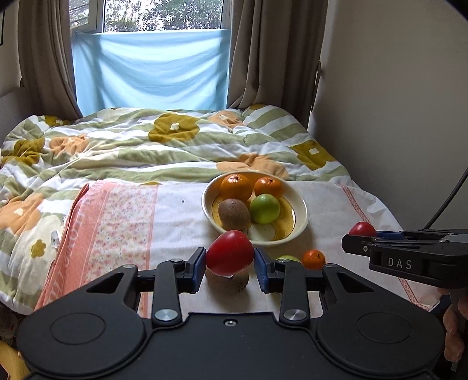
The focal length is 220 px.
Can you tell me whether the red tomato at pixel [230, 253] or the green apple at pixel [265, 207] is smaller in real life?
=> the red tomato
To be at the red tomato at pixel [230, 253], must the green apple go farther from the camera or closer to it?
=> closer
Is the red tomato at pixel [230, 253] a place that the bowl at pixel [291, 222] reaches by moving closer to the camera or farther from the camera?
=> closer
